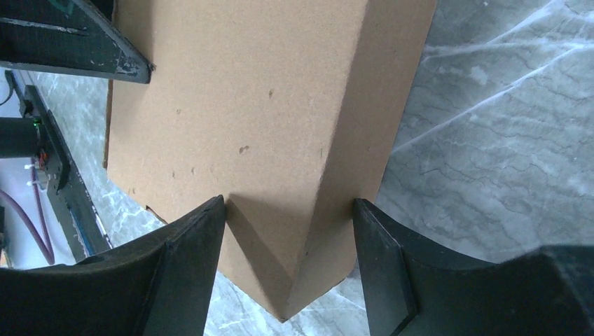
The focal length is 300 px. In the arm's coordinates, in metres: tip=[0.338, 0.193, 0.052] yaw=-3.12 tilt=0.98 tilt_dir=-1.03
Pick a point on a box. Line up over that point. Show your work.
Box: pixel (258, 124)
Where the gripper would land: (290, 204)
Gap right in the image ≈ -0.003 m
Gap up in the image ≈ 0.038 m
Image right, in the arm's axes = (cos(yaw), sin(yaw)) = (cos(-3.12), sin(-3.12)) = (-1.000, -0.022)
Image up, in the arm's axes = (-sin(yaw), cos(yaw)) = (0.022, -1.000)
Move = gap right × image right + gap up × image up = -0.003 × (-1.000, -0.022) + 0.038 × (0.022, -1.000) = (0.004, -0.038) m
Goal = tip + move = (0.338, 0.193) + (0.004, -0.038) = (0.342, 0.155) m
Distance to move = √(0.004² + (-0.038)²) = 0.038 m
Already lined up (within 0.02 m)? 0.038 ≥ 0.02, so no
